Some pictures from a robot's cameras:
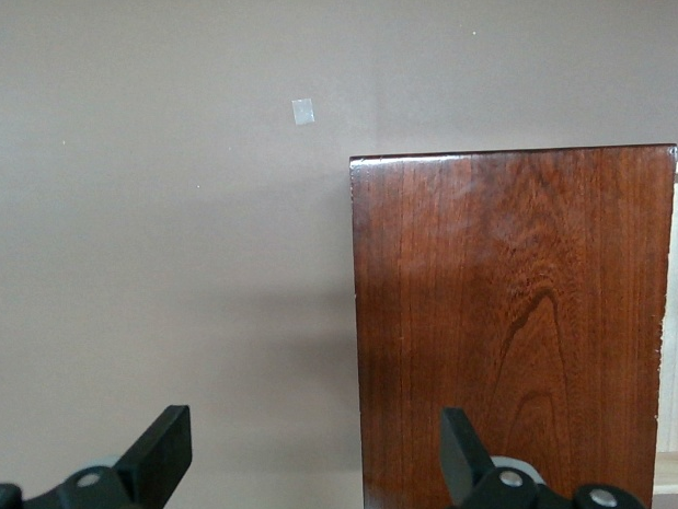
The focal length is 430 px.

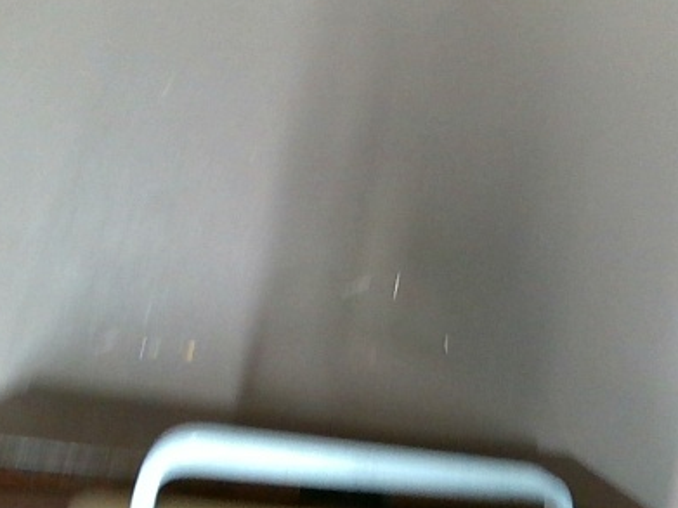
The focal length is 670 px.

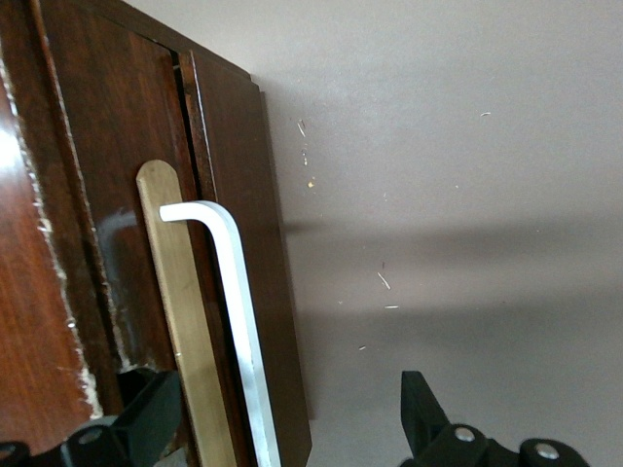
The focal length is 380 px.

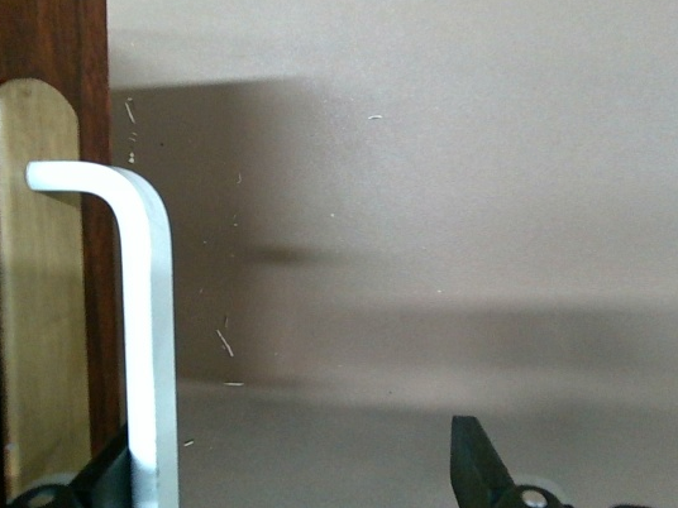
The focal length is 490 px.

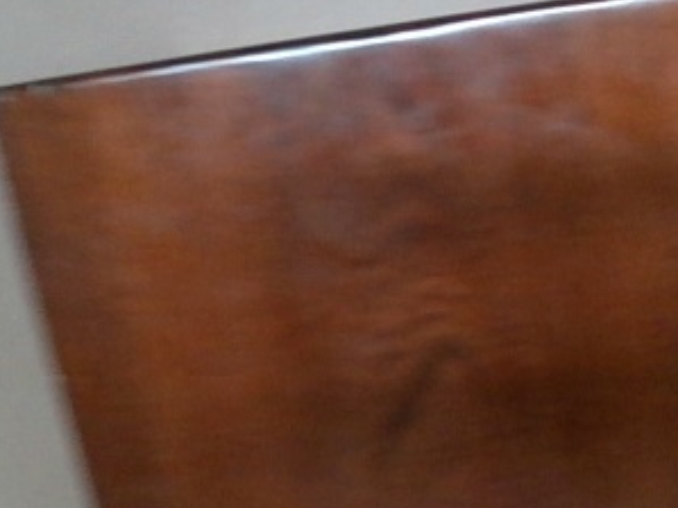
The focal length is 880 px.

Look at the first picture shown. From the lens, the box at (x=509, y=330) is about 35 cm away.
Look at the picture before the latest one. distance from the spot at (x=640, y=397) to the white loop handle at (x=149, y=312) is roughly 24 cm
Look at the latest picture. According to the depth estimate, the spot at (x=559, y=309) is 31 cm from the camera.
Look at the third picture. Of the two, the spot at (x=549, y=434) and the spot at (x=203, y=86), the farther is the spot at (x=549, y=434).
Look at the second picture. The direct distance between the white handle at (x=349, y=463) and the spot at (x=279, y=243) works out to 17 cm.
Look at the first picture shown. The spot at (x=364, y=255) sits 34 cm from the camera.
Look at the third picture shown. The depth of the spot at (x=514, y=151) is 27 cm.
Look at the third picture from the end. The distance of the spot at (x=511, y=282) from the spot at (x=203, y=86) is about 26 cm.
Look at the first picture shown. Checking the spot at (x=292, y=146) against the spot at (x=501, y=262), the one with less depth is the spot at (x=501, y=262).
